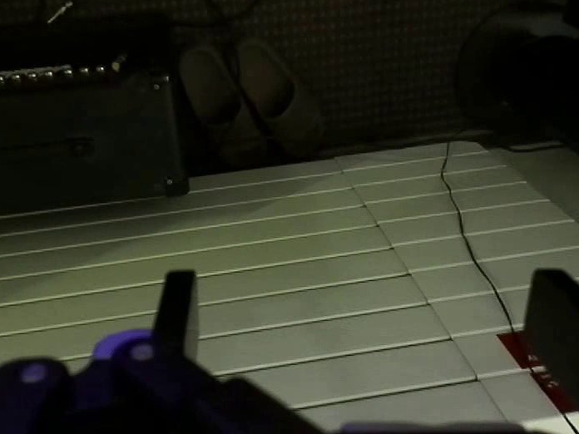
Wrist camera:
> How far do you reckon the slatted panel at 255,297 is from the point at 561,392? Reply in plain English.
A straight line from the slatted panel at 255,297 to the point at 561,392 would be 40.5 cm long.
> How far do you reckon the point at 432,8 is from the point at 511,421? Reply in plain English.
A straight line from the point at 432,8 to the point at 511,421 would be 92.3 cm long.
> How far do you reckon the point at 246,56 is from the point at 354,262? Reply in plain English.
A straight line from the point at 246,56 to the point at 354,262 would be 53.6 cm long.
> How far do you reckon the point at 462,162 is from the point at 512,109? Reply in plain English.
A straight line from the point at 462,162 to the point at 512,109 would be 27.0 cm long.
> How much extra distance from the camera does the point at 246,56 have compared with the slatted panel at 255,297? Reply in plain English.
The distance from the camera to the point at 246,56 exceeds that to the slatted panel at 255,297 by 37.2 cm.
